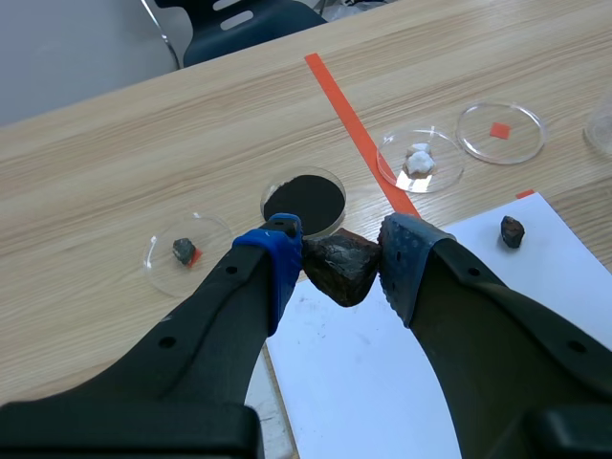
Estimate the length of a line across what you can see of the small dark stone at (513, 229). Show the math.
Physical size: about 2.7 cm
Edges: (513, 218), (513, 248)
Apparent size = 248 - 218 = 30 px
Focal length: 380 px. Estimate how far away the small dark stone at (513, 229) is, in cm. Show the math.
Distance from the camera = focal length * physical size / apparent size = 380 * 2.7 / 30 = 34.2 cm
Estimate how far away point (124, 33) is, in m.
1.138
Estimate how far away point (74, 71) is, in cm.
117.0
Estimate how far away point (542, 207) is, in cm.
35.9
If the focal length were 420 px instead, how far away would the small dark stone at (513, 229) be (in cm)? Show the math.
Distance from the camera = focal length * physical size / apparent size = 420 * 2.7 / 30 = 37.8 cm
